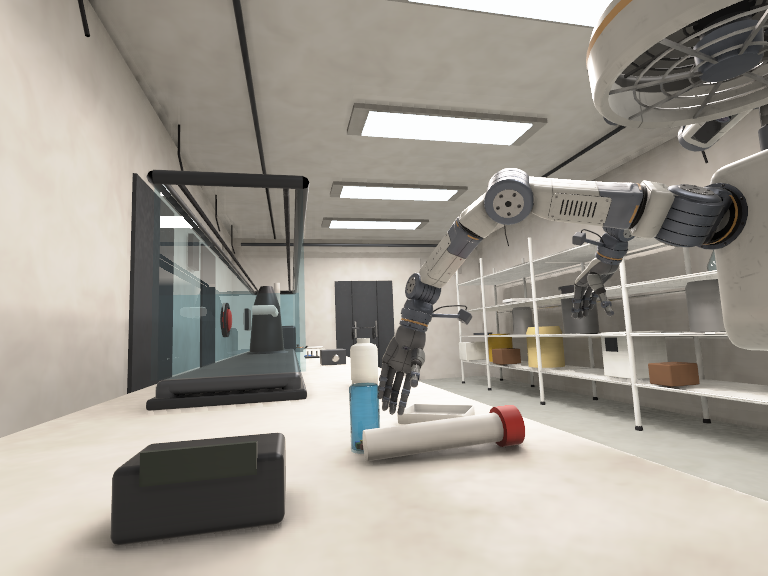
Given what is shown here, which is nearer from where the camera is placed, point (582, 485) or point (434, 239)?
point (582, 485)

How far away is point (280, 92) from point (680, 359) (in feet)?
16.970

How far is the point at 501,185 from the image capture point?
688 mm

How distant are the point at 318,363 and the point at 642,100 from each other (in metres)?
2.950

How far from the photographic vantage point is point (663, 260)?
5053mm

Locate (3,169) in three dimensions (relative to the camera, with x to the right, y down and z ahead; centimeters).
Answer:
(-164.2, -51.1, 180.6)

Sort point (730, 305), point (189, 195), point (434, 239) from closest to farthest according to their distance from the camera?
1. point (730, 305)
2. point (189, 195)
3. point (434, 239)

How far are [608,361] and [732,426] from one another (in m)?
1.223

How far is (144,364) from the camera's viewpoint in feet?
11.187

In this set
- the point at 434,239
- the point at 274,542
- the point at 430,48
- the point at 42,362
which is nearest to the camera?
the point at 274,542

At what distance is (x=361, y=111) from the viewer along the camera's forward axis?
12.881 ft

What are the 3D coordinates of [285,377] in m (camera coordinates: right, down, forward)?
(-0.337, 0.306, 1.431)

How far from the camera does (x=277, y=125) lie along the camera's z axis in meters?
4.240

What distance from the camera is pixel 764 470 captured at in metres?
2.936

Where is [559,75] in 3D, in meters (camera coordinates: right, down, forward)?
(1.505, -1.823, 3.590)

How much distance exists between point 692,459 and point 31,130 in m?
4.734

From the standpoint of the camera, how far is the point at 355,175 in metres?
5.656

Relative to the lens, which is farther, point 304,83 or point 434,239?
point 434,239

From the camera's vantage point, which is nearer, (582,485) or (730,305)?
(582,485)

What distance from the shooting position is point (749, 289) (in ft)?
2.069

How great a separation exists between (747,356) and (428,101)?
400.2cm

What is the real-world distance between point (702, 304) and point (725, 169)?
397.9 centimetres

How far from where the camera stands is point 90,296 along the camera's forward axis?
257.3 centimetres
